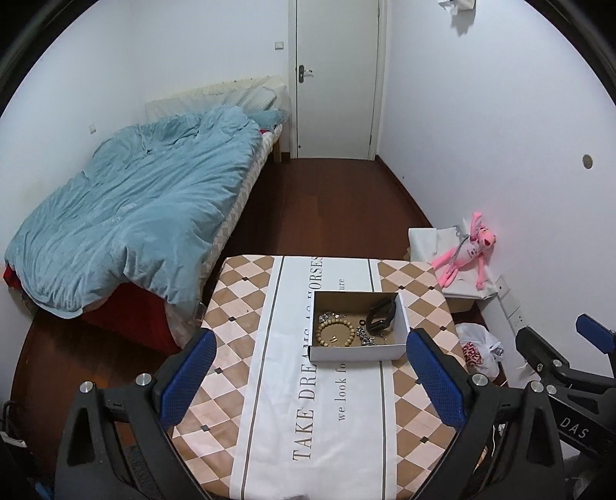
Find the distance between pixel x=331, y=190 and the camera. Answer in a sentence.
Pixel x=331, y=190 lies at roughly 1882 mm from the camera.
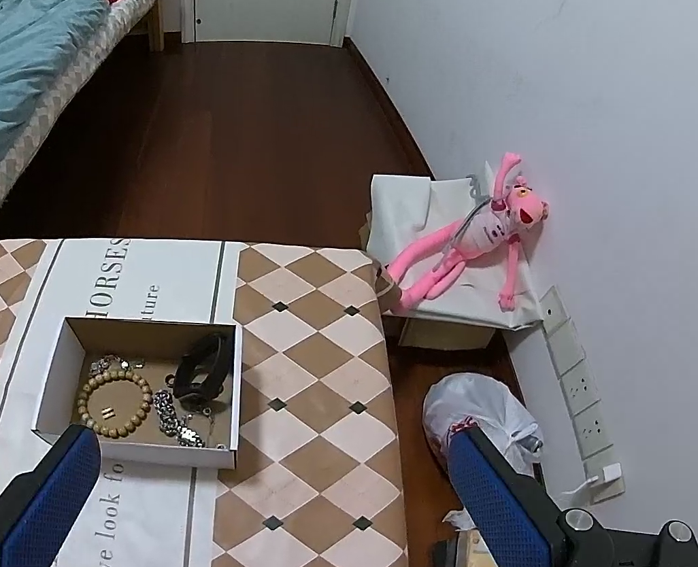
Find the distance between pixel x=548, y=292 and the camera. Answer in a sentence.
Pixel x=548, y=292 lies at roughly 841 mm from the camera.
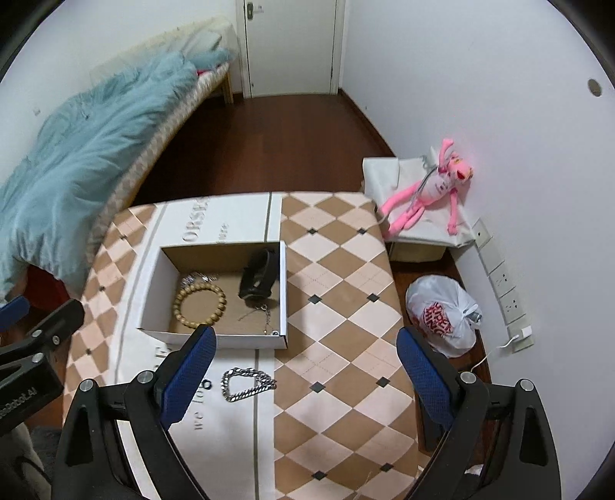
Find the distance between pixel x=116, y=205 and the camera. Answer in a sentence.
Pixel x=116, y=205 lies at roughly 483 mm from the camera.
